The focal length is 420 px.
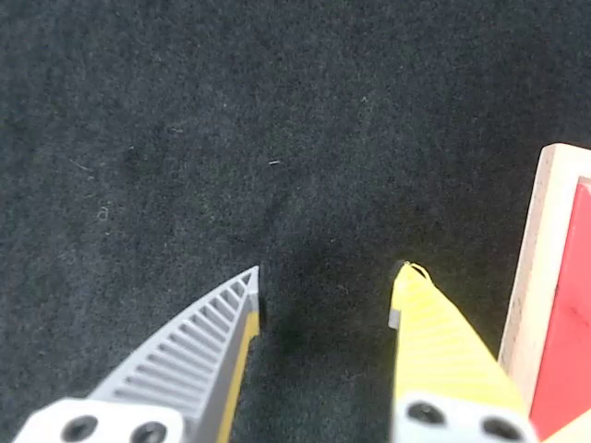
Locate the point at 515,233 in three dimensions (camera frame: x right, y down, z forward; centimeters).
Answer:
(8.4, 0.7, 15.4)

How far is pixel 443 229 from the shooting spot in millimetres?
153

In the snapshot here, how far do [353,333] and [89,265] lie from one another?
9.5cm

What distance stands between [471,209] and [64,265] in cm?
14.6

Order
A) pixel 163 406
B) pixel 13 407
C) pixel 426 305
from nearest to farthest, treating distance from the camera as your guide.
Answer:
pixel 163 406 → pixel 426 305 → pixel 13 407

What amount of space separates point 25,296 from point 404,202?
13.7cm

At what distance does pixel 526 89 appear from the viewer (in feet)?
0.518

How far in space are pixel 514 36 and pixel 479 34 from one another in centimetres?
1.4

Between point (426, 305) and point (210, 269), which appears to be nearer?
point (426, 305)

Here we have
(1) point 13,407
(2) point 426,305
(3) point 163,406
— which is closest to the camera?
(3) point 163,406

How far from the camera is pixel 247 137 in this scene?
152 millimetres

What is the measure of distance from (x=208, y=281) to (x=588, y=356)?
13.5 cm

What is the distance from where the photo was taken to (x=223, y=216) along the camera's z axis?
0.149 metres

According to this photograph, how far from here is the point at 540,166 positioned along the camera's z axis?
0.154 m

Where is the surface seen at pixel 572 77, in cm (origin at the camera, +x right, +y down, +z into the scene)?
(10.9, -5.3, 15.9)

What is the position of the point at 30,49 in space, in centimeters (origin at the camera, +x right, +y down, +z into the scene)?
(-9.1, -6.0, 15.1)

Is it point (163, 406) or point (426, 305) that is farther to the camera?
point (426, 305)

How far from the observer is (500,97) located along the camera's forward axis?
0.516 ft

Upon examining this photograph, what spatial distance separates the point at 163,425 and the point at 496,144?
14.4cm

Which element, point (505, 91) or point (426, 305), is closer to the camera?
point (426, 305)

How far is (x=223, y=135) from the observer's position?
0.498 feet

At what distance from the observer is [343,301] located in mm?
149

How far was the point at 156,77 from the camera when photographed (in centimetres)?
15.2
